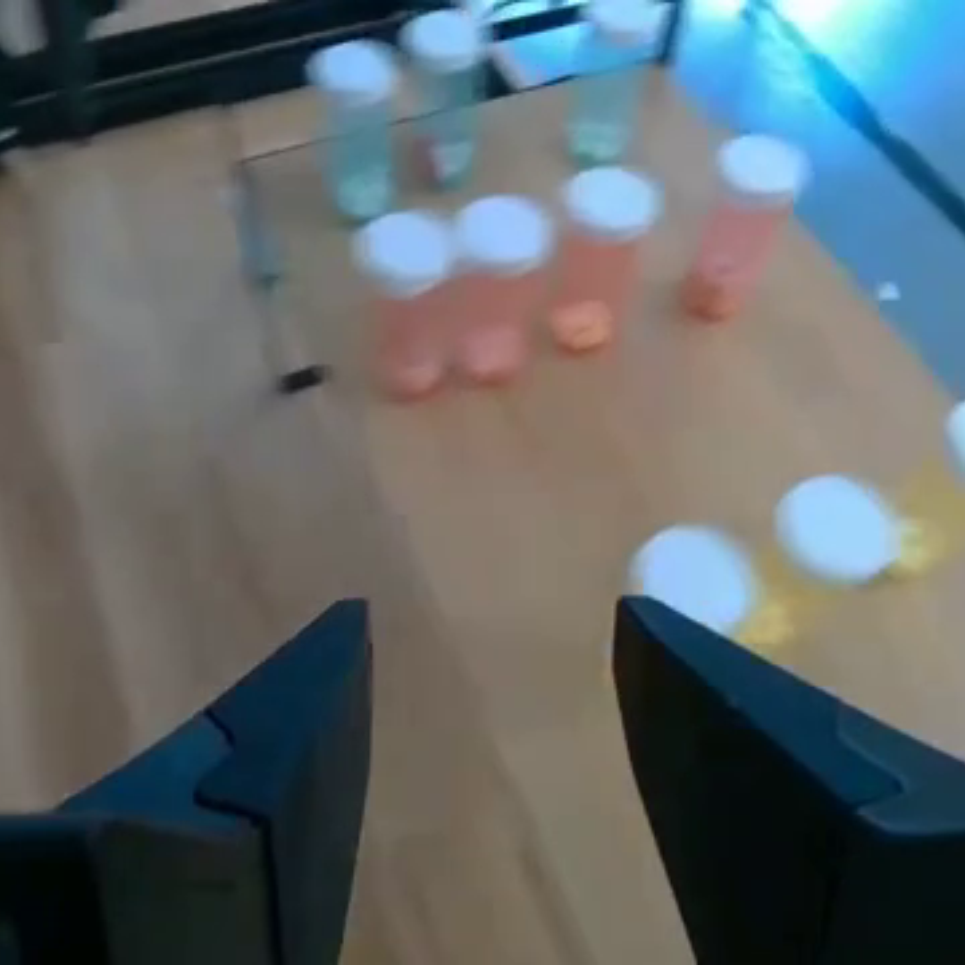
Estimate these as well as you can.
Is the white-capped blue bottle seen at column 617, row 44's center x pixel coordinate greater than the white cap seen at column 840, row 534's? no
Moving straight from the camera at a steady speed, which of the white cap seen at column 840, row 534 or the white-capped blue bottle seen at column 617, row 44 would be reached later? the white-capped blue bottle
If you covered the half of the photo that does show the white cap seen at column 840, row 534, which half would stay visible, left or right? left
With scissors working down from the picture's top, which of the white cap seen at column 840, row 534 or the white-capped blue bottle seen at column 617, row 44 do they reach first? the white-capped blue bottle
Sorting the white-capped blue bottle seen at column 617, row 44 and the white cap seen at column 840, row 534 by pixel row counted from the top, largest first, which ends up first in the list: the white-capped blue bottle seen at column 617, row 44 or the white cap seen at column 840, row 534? the white cap
